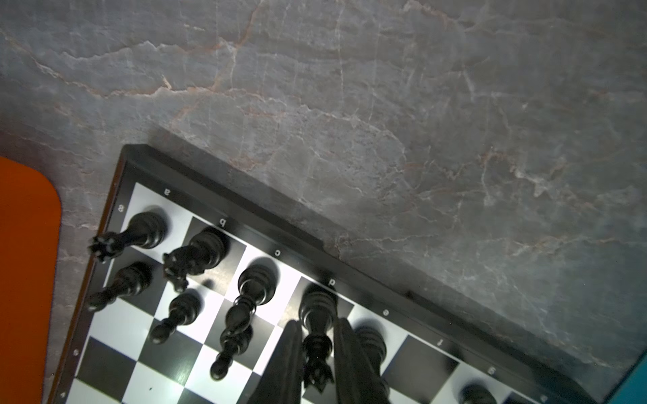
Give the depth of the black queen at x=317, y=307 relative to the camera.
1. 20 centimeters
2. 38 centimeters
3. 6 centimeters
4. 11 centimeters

4

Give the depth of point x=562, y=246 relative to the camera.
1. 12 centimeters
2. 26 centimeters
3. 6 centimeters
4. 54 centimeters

1

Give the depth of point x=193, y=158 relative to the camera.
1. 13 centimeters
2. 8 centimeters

1

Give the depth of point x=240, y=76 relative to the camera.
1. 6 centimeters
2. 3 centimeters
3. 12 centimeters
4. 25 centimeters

3

